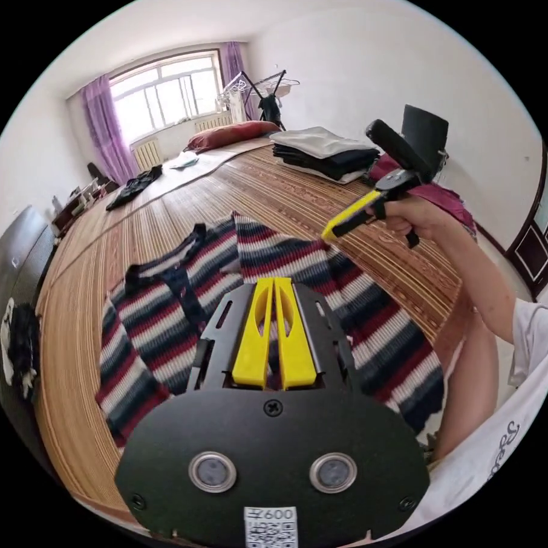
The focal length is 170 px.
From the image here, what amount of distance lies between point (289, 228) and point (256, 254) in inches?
6.07

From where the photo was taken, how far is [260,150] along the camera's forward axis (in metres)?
1.018

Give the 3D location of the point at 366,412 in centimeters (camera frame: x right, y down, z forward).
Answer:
(3.3, 4.8, 4.2)

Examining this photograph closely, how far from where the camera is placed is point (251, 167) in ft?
2.843

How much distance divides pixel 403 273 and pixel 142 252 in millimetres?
923

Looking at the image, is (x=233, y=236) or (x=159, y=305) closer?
(x=159, y=305)

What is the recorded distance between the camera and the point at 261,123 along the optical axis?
1.436 m

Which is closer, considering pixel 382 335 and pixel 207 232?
pixel 382 335

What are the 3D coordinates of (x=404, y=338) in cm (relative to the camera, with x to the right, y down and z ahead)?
(30.1, 14.6, 30.5)

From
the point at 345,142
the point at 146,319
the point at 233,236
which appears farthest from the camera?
the point at 345,142

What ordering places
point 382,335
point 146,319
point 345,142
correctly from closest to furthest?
point 382,335
point 146,319
point 345,142

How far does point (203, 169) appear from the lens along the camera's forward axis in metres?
1.036

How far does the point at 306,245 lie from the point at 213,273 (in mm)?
284

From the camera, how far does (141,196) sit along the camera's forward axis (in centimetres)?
95.7

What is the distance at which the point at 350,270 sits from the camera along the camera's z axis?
1.418 feet

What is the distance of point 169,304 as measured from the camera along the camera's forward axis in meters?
0.426

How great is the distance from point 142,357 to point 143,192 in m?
1.302

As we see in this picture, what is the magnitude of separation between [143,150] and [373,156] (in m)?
5.590

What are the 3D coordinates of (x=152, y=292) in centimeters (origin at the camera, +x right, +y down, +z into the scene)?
(-38.1, 5.6, 45.3)

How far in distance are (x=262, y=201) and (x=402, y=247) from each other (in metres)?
0.548

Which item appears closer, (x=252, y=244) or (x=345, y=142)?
(x=252, y=244)

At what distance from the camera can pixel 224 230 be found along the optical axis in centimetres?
58.8

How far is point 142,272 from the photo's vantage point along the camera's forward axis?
1.639 feet
